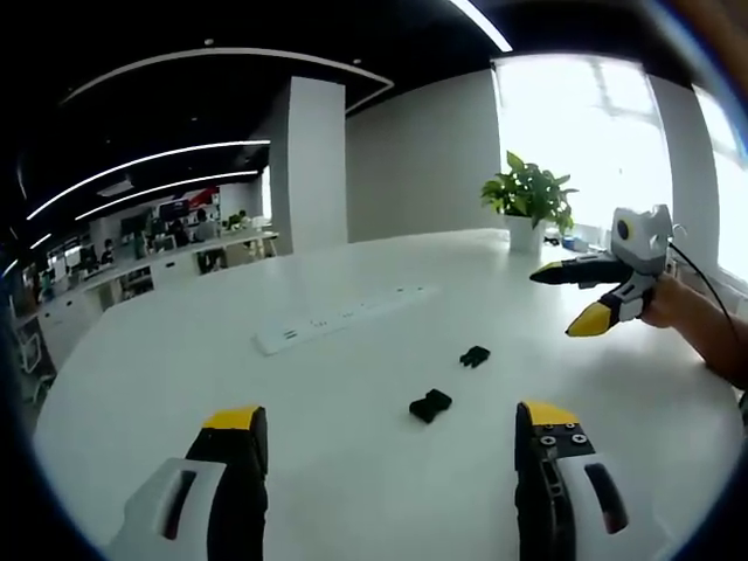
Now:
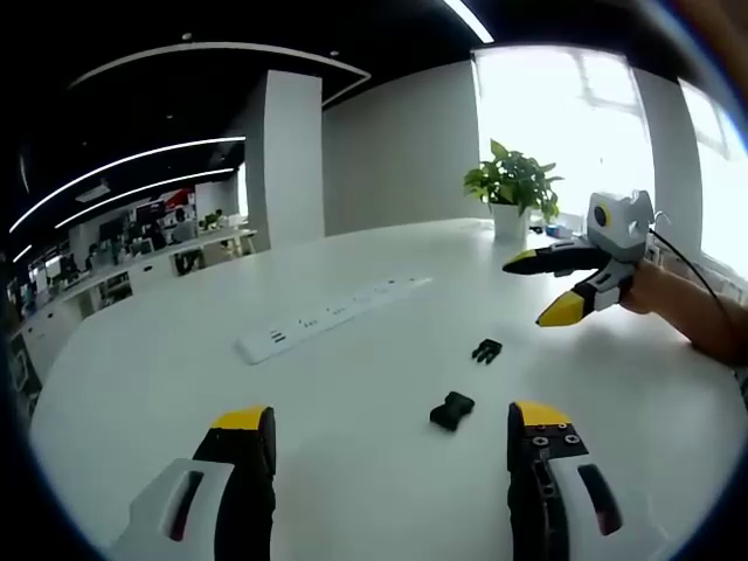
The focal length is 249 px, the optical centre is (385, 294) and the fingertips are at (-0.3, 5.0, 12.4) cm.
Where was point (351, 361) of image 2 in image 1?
[353, 358]
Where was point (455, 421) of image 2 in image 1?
[433, 414]
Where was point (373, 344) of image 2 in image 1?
[376, 344]
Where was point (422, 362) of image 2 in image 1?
[417, 363]
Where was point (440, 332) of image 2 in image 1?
[439, 337]
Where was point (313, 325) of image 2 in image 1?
[323, 326]
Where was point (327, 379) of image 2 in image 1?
[330, 372]
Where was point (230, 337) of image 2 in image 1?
[246, 333]
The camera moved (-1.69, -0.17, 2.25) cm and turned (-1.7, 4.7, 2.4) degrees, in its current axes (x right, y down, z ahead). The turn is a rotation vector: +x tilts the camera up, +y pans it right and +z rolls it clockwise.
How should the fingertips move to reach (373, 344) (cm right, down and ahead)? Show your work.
In image 1: (376, 344)
Lens distortion: small
Corrected for the turn = (376, 344) rotated by (1.7, -4.7, -2.4) degrees = (358, 337)
Shift in x = 358 - 373 = -15 px
Pixels from centre = 358 - 385 = -27 px
Depth = (focal length * move right - pixels from centre * move ahead) / shift = (249 * (-1.69) - (-27) * 2.25) / (-15) = (-420.81 - (-60.75)) / (-15) = -360.06 / (-15) = 24.0 cm
Right of the camera = (x - centre x) * depth / focal length = (373 - 385) * 24.0 / 249 = -1.2 cm
Down from the camera = (y - centre y) * depth / focal length = (344 - 294) * 24.0 / 249 = 4.8 cm
From the fingertips = (right, down, depth) - fingertips = (-1.2, 4.8, 24.0) - (-0.3, 5.0, 12.4) = (-0.9, -0.2, 11.6) cm
Would closing now pinch that exact spot? no
